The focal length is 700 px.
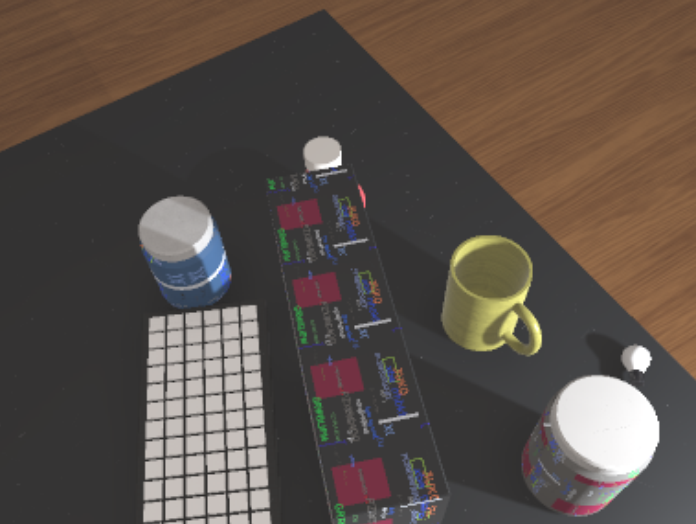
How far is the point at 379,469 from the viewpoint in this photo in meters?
0.338

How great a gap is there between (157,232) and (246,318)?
12.6 cm

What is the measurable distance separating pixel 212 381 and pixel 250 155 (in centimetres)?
30.9

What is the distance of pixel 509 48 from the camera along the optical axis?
2.055 meters

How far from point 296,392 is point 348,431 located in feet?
1.091

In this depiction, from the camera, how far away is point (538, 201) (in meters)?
1.741

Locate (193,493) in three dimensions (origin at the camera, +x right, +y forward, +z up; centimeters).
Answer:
(-13.7, 60.5, -20.5)

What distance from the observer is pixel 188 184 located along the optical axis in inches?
32.63

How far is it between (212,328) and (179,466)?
0.468 ft

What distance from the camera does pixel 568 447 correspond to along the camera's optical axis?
517mm

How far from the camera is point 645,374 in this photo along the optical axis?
679mm

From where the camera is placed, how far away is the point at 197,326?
0.702 m

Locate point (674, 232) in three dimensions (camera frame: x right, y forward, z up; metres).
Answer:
(0.754, 1.678, 0.067)

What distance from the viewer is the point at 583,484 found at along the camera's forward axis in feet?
1.755

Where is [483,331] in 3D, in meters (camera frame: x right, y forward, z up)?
(0.127, 0.663, -0.066)

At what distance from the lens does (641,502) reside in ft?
2.008

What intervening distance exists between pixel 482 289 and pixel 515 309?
102 millimetres
